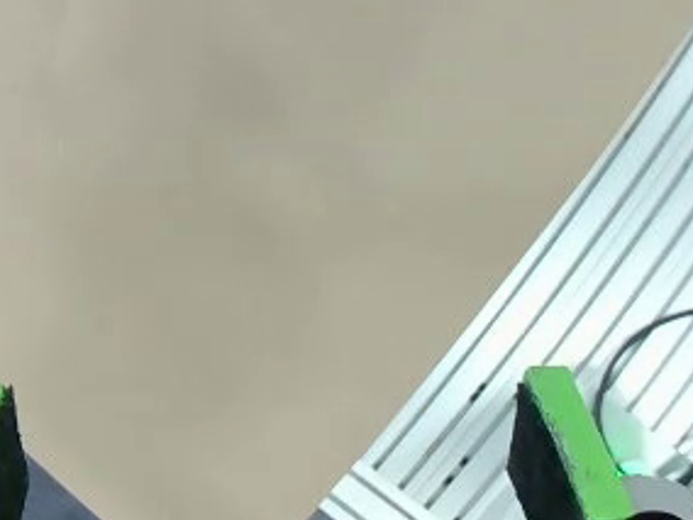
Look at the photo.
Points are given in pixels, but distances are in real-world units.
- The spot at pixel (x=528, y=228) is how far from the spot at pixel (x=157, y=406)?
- 31.1 centimetres
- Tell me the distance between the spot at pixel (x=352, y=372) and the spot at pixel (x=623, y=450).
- 28.0 centimetres
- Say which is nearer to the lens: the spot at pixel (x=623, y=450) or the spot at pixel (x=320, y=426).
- the spot at pixel (x=320, y=426)
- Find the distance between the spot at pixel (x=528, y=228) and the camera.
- 63.9 centimetres
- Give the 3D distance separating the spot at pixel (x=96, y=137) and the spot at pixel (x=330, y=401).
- 27.2 centimetres
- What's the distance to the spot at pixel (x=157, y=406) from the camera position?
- 67.1 centimetres
